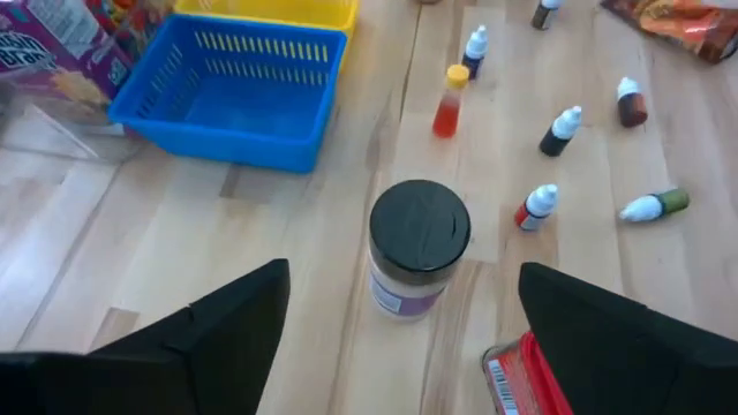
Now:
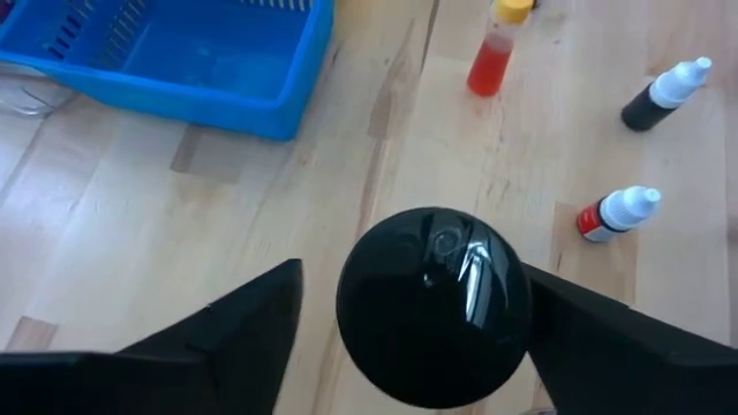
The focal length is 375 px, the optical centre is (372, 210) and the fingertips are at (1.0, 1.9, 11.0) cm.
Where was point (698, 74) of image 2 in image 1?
[576, 116]
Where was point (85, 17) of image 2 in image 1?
[160, 92]
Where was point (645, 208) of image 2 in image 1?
[550, 197]
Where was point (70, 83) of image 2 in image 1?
[146, 135]
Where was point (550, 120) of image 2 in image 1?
[492, 151]
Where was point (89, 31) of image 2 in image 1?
[161, 100]
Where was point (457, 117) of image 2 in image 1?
[427, 152]
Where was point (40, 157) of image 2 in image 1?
[119, 191]
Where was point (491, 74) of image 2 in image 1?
[448, 122]
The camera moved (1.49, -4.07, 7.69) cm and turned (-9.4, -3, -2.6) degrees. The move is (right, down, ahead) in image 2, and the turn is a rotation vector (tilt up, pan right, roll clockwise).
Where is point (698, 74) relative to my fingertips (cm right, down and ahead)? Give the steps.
In image 1: (576, 116)
Lens distortion: small
Corrected for the turn = (576, 116) rotated by (9.4, 3, 2.6) degrees = (621, 54)
Parallax in x = 621 - 698 = -77 px
Pixels from centre = 621 - 372 = 249 px
Depth = (focal length × move right - pixels from centre × move ahead) / parallax = (375 × 1.49 - 249 × 7.69) / (-77) = (558.75 - 1914.81) / (-77) = -1356.06 / (-77) = 17.6 cm
Right of the camera ≈ 15.5 cm
Down from the camera ≈ -6.5 cm
From the fingertips = (right, down, depth) - fingertips = (15.5, -6.5, 17.6) - (1.0, 1.9, 11.0) = (14.5, -8.4, 6.6) cm
Between the fingers? no
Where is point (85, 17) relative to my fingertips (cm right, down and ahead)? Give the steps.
In image 1: (160, 92)
Lens distortion: small
Corrected for the turn = (160, 92) rotated by (9.4, 3, 2.6) degrees = (179, 15)
Parallax in x = 179 - 85 = 94 px
Pixels from centre = 179 - 372 = -193 px
Depth = (focal length × move right - pixels from centre × move ahead) / parallax = (375 × 1.49 - (-193) × 7.69) / 94 = (558.75 - (-1484.17)) / 94 = 2042.92 / 94 = 21.7 cm
Right of the camera ≈ -16.8 cm
Down from the camera ≈ -11.3 cm
From the fingertips = (right, down, depth) - fingertips = (-16.8, -11.3, 21.7) - (1.0, 1.9, 11.0) = (-17.8, -13.2, 10.7) cm
Between the fingers? no
